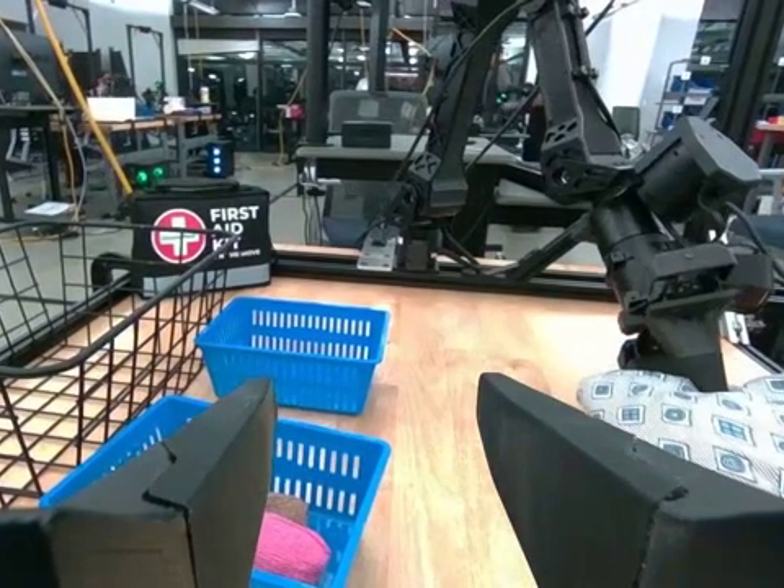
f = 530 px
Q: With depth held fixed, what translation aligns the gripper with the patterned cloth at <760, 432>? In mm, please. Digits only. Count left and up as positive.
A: -260, -134
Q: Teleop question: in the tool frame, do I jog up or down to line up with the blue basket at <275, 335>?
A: down
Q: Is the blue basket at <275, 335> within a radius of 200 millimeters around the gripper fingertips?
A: no
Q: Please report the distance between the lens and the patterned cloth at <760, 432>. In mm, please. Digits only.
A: 327
